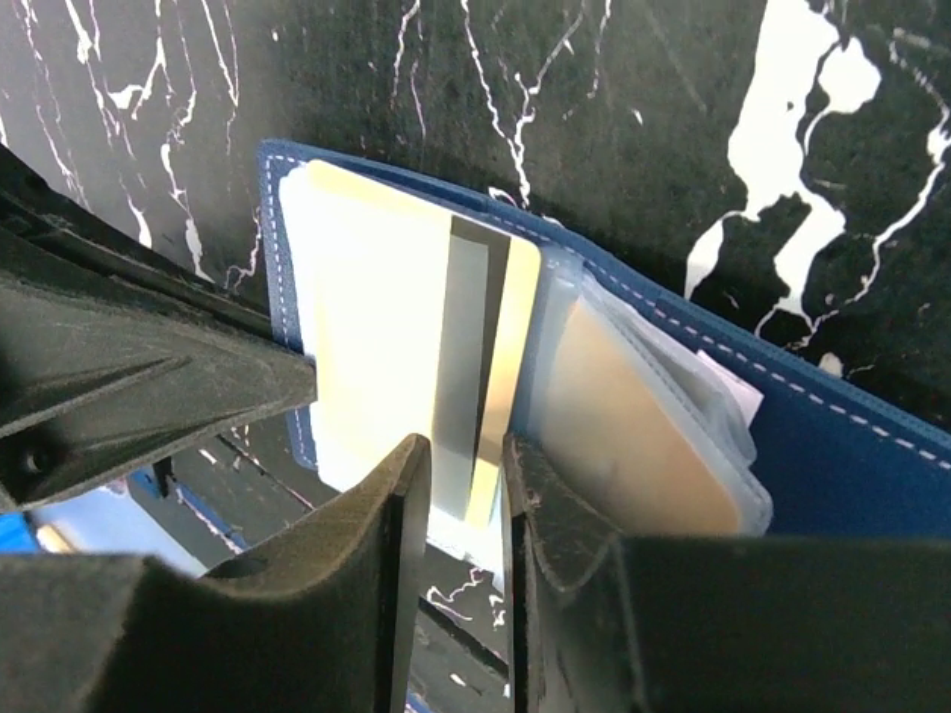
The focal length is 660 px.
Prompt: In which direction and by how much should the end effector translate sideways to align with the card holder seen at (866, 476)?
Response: 0.065 metres to the right, approximately.

